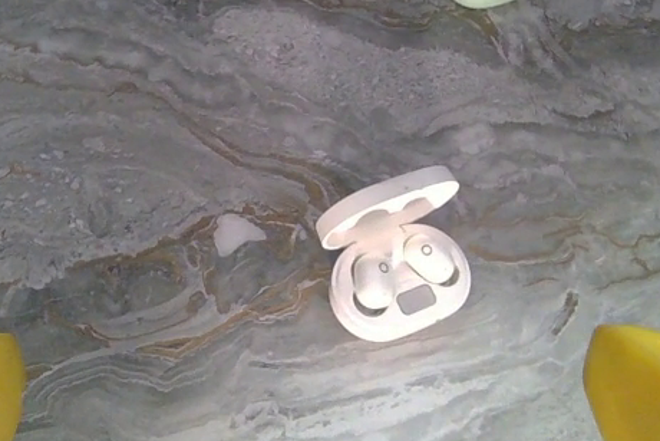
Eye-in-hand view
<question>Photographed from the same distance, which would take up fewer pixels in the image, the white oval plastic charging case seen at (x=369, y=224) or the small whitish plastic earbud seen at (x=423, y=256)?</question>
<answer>The small whitish plastic earbud</answer>
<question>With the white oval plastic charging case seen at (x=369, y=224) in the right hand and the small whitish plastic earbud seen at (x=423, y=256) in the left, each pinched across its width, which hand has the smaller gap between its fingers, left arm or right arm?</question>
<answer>Left arm</answer>
